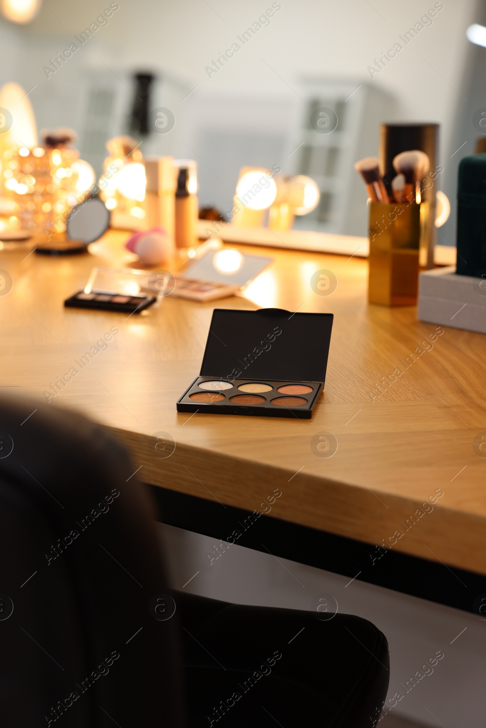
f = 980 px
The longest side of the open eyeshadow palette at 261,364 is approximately 14.4 centimetres.
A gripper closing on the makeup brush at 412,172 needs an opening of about 3.4 centimetres.
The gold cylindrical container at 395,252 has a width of 5.5 centimetres.
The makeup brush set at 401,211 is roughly 7.3 centimetres across.
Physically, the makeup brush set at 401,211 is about 20.0 centimetres in length.
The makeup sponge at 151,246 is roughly 5.0 centimetres across.
